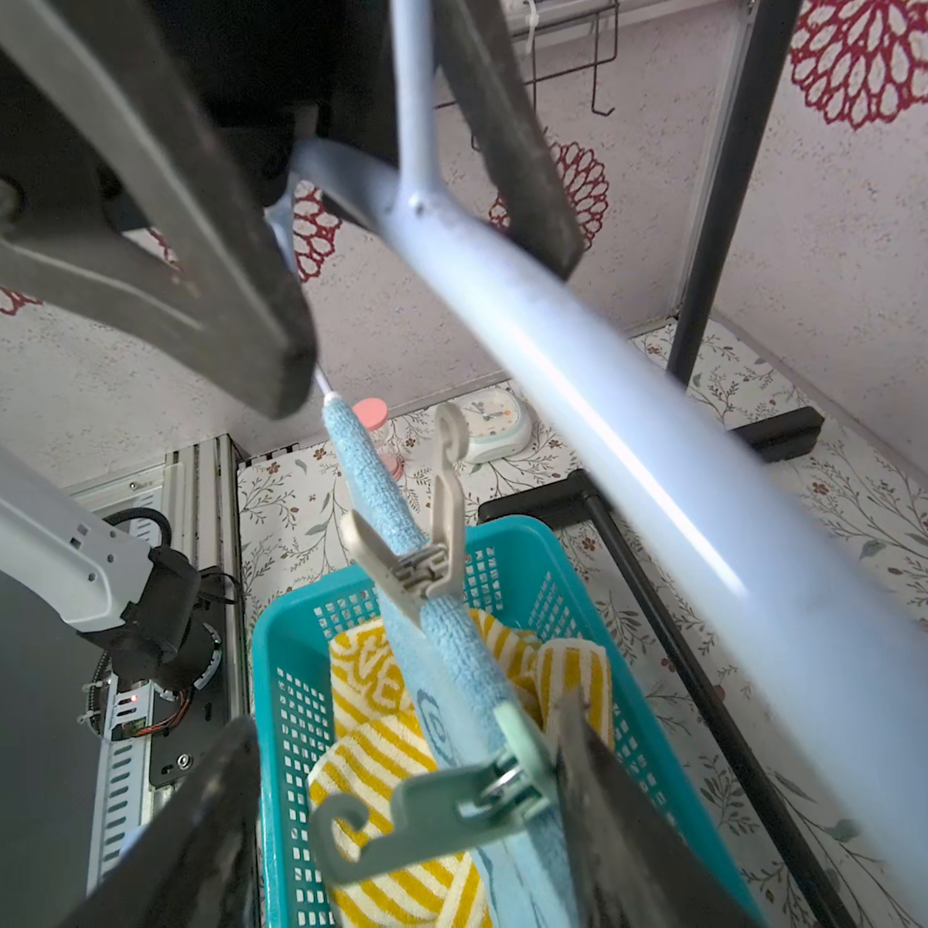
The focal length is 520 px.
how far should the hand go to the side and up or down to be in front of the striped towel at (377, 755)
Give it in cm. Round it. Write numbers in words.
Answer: Left three centimetres, down twenty-eight centimetres
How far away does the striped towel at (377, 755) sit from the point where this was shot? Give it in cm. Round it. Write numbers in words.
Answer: Forty centimetres
